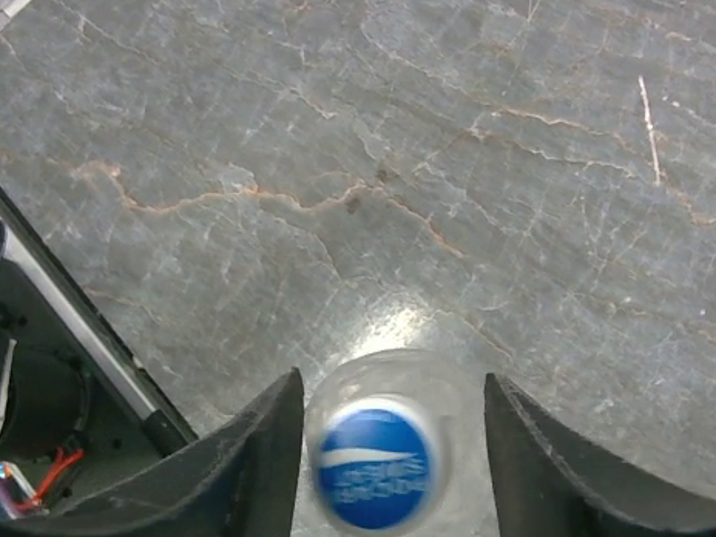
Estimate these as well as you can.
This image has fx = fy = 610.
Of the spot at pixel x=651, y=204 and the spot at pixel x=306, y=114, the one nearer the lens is the spot at pixel x=651, y=204.
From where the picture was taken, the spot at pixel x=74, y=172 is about 41.0 cm away.
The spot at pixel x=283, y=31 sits 40.4 cm from the camera.
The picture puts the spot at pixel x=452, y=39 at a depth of 37.8 cm.
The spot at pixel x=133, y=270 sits 38.5 cm from the camera.
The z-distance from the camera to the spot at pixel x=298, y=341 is 35.2 cm.
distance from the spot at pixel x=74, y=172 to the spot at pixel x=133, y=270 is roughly 8.3 cm
